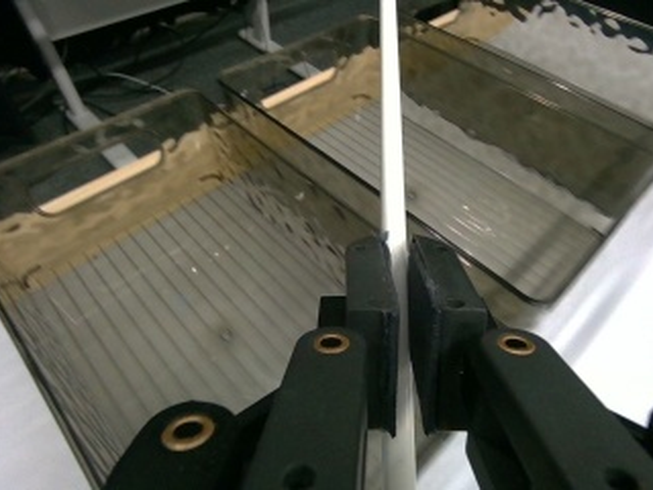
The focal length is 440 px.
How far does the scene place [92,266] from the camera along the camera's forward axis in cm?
30.4

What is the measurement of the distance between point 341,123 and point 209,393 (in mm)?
258

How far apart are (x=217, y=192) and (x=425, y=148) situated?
0.581ft

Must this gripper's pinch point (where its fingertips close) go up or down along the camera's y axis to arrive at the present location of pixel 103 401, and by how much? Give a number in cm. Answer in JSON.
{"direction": "down", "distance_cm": 7.8}

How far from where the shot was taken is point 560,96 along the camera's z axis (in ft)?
0.988

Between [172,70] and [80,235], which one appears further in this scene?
[172,70]

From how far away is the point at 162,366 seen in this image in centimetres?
25.9

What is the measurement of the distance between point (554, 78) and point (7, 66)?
6.711 ft

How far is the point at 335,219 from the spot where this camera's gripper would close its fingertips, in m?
0.139

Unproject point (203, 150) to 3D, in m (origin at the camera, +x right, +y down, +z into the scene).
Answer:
(-0.090, -0.070, 0.331)

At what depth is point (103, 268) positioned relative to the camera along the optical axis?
303 mm

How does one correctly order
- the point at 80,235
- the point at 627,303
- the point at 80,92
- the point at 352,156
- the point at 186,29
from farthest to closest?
the point at 186,29 > the point at 80,92 > the point at 352,156 > the point at 80,235 > the point at 627,303

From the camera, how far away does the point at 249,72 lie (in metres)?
0.331

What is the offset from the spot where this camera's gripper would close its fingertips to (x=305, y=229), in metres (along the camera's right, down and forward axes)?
(-0.031, -0.017, 0.176)

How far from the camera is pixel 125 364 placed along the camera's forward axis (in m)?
0.261

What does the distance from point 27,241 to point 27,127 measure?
1.381 m

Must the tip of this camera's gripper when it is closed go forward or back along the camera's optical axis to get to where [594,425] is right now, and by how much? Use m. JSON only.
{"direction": "back", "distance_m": 0.062}

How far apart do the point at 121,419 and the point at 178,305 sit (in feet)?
0.233

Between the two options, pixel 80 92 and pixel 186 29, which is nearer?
pixel 80 92

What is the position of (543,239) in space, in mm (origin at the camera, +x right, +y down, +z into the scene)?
(158, -4, 311)

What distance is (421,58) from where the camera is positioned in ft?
1.208

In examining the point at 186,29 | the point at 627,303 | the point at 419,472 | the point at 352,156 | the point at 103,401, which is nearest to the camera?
the point at 419,472

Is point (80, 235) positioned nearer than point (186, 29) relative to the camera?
Yes

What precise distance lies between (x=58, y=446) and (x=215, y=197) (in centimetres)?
18.3

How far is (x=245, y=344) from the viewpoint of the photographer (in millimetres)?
266

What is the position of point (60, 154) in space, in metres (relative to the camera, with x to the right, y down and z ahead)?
(-0.158, -0.054, 0.273)

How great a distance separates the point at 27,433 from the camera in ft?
0.784
